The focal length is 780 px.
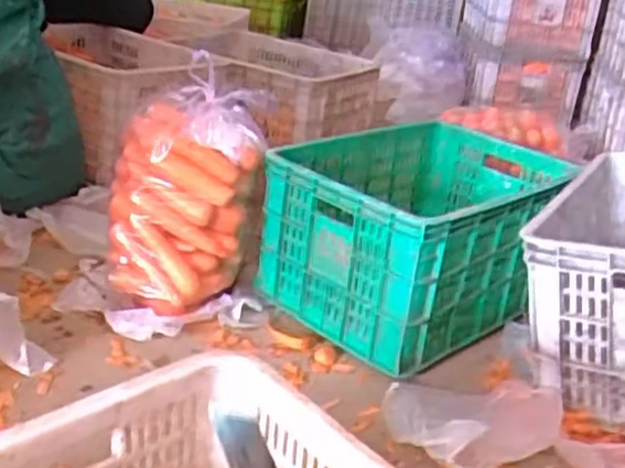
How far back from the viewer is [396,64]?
261.7 centimetres

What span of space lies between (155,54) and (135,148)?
0.869 meters

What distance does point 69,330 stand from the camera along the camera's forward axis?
1215 millimetres

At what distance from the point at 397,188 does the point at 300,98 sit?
0.405m

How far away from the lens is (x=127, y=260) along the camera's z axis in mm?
1231

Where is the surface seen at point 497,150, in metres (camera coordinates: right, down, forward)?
(0.362, -0.164, 1.511)

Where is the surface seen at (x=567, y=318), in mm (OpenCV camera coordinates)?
(344, 114, 1062)

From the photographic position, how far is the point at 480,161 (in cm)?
155.8

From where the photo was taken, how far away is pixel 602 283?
1.015 m

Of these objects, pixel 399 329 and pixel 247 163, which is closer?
pixel 399 329

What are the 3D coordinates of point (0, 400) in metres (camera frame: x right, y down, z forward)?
(-0.406, 0.215, 1.044)

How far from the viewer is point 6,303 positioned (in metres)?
1.045

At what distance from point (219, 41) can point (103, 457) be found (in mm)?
1695

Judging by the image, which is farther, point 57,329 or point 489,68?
point 489,68

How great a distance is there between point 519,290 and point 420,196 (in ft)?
1.054

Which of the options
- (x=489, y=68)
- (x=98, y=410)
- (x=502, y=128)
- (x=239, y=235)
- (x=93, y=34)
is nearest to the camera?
(x=98, y=410)

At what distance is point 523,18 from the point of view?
223.5 cm

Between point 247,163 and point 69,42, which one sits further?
point 69,42

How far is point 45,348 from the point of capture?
45.69 inches

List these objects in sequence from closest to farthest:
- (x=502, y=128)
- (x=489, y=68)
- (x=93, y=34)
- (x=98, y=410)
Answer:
(x=98, y=410)
(x=502, y=128)
(x=93, y=34)
(x=489, y=68)

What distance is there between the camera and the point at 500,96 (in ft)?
7.816

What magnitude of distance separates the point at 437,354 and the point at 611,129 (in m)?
1.100

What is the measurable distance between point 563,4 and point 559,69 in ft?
0.734
